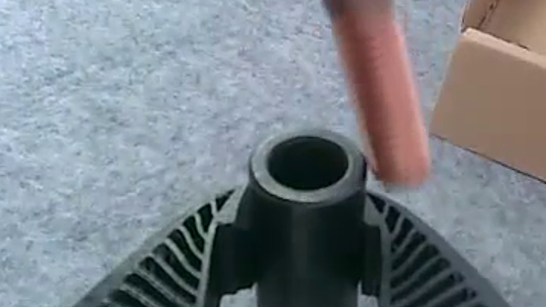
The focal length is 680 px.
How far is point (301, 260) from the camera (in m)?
0.12
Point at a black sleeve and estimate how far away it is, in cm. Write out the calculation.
Position in the image: (304, 237)
Edge pixels: (231, 227), (365, 248)
Size in pixels = √((365 − 231)² + (248 − 227)²) = 136 px
Physical size ≈ 2.4 cm
Distance = focal length × physical size / size in pixels = 680 × 2.4 / 136 = 12.0 cm
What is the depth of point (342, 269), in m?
0.12
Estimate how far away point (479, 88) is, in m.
0.32
